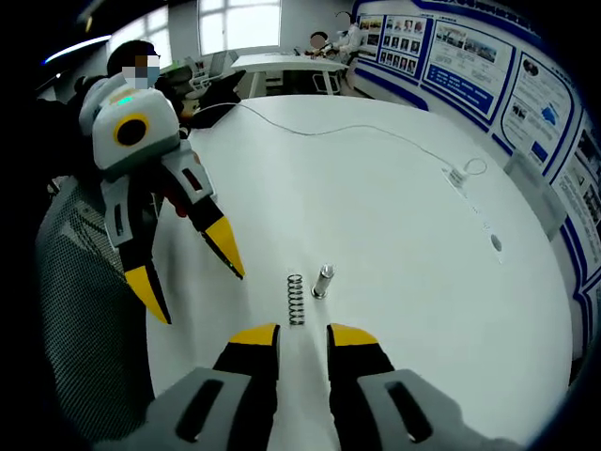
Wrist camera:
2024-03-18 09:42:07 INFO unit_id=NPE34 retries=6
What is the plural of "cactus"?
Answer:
Cacti or cactuses.
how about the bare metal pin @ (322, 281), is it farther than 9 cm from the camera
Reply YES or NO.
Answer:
YES.
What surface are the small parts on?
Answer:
A white tabletop.
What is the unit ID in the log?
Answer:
The unit ID is NPE34.
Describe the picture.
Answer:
A wide-angle view shows yellow-tipped gripper jaws facing a spring and a metal pin on a white table, with another gripper at the left and display panels along the wall.
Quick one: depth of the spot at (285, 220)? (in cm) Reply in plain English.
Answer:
The depth is 25.5 cm.
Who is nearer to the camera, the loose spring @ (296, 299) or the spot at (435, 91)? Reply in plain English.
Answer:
I'd say the loose spring @ (296, 299).
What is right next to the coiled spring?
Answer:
A short, shiny metal pin is next to the spring.
